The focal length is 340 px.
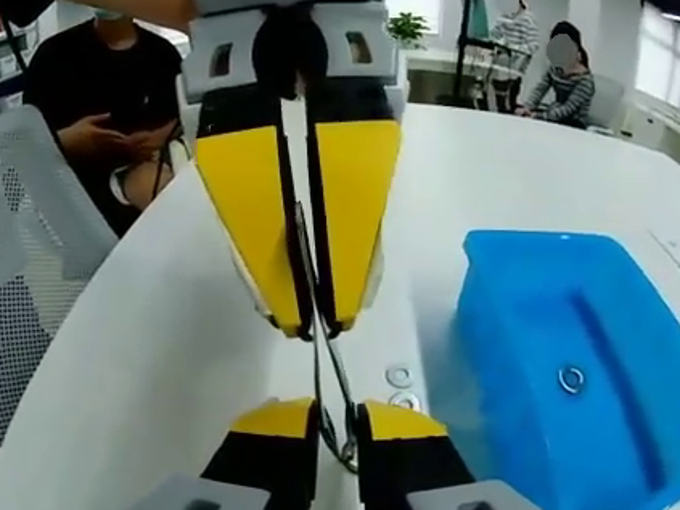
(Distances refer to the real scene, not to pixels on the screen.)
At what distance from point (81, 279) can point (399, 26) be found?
312.1 cm

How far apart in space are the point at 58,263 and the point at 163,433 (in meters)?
0.194

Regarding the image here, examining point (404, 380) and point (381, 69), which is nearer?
point (381, 69)

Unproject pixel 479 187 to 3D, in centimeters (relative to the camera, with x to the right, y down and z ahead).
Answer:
(14.9, -7.2, 33.6)

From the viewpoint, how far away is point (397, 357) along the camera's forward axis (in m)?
0.173

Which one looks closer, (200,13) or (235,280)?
(200,13)

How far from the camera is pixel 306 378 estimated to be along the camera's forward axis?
0.163 m

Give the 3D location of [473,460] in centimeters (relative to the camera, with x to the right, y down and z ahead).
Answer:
(6.0, 9.3, 12.5)

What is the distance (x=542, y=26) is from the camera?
9.979ft

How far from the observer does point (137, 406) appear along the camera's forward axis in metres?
0.140

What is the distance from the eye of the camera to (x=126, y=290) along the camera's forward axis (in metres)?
0.206

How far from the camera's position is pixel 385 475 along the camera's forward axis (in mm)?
67

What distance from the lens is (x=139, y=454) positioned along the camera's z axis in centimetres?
11.9

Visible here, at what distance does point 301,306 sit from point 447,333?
0.146 m

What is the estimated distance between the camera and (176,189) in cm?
32.7

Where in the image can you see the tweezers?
(327, 377)

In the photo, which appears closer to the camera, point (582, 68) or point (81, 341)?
point (81, 341)

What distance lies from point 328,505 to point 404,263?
0.166 meters
